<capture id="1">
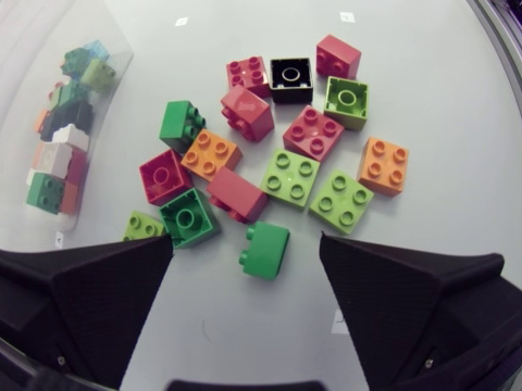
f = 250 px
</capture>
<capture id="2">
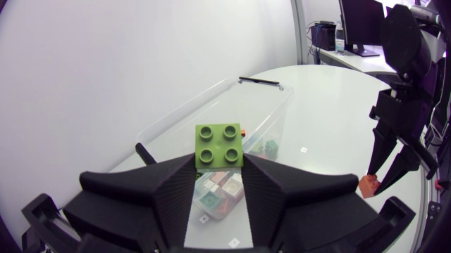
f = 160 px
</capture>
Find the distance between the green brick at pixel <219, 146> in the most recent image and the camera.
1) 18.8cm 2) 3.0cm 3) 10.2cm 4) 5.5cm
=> 3
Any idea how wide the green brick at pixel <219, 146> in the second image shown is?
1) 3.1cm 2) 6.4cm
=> 1
